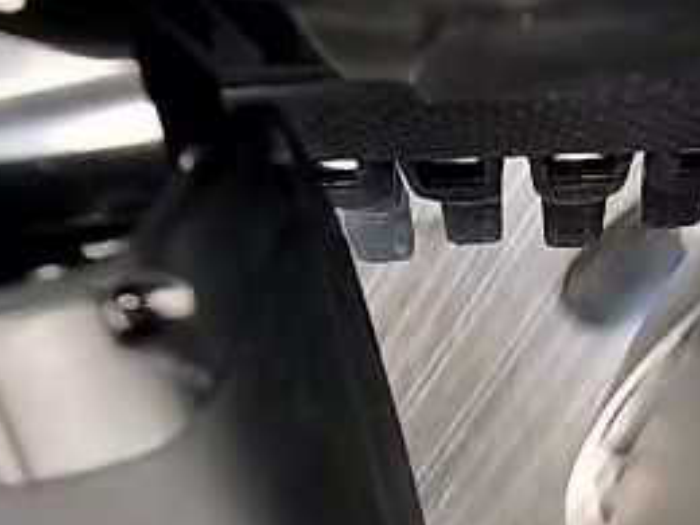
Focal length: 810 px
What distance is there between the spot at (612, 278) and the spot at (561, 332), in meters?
About 0.058 meters apart.
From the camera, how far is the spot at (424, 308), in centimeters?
Maybe 64.6 centimeters.
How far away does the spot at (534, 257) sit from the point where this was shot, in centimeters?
Approximately 61.7 centimeters.
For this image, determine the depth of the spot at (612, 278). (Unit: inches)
The depth is 23.3 inches.
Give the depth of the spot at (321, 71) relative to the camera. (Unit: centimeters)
It's 6.6 centimeters away.
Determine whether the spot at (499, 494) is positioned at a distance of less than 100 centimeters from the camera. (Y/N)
Y
